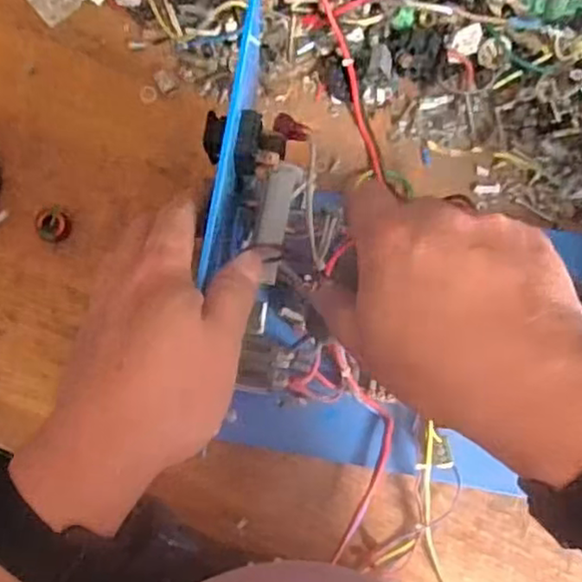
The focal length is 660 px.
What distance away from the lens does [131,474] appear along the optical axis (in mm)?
238

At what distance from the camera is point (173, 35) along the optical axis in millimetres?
601

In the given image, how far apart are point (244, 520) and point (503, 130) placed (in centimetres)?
40.0

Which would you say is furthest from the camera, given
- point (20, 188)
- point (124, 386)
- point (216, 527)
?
point (20, 188)

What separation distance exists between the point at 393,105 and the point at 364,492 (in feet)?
1.099

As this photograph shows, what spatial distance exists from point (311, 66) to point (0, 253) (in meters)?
0.316

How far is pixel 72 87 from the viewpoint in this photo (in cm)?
60.3

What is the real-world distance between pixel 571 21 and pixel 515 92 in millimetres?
72

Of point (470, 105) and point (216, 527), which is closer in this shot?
point (216, 527)

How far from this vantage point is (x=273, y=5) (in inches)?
23.27

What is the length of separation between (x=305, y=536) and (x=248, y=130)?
358 mm

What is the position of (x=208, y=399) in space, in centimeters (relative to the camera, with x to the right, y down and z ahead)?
(-3.3, 4.3, 25.5)

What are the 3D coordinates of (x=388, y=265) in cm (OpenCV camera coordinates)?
(3.6, -0.8, 25.8)

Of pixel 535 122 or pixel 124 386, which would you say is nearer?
pixel 124 386

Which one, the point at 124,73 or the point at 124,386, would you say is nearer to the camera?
the point at 124,386

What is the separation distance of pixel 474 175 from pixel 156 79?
0.944 ft

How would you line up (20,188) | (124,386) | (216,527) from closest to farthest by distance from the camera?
(124,386) < (216,527) < (20,188)

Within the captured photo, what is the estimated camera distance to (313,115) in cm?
60.8

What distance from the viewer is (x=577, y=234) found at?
60.7 centimetres

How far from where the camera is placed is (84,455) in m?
0.230

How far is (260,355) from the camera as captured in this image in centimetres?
47.1

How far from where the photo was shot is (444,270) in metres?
0.252

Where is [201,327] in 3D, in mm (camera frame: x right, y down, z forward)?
(-35, 14, 254)
